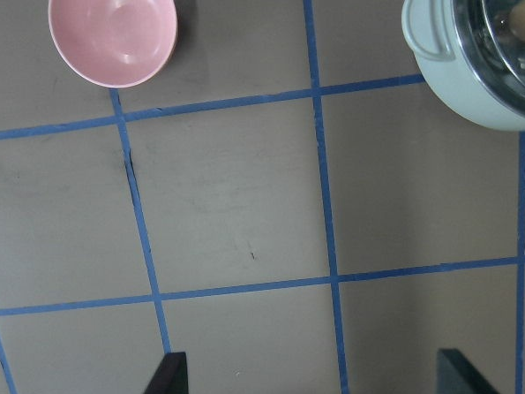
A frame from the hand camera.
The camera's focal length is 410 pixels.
<question>How far forward along the tool axis does the pot at pixel x=492, y=77 sit relative to the gripper's fingertips? In cm, please. Leave out the unit.</question>
<answer>20.8</answer>
<question>Estimate the distance between the fingertips and the lid. In cm, please. Leave out the unit.</question>
<answer>41.7</answer>
<question>Would the gripper have to move left or right to meet the pot at pixel x=492, y=77?</question>
<answer>right</answer>
<question>To get the pot at pixel x=492, y=77 straight ahead of the gripper, up or down in its camera view?</question>
<answer>up</answer>
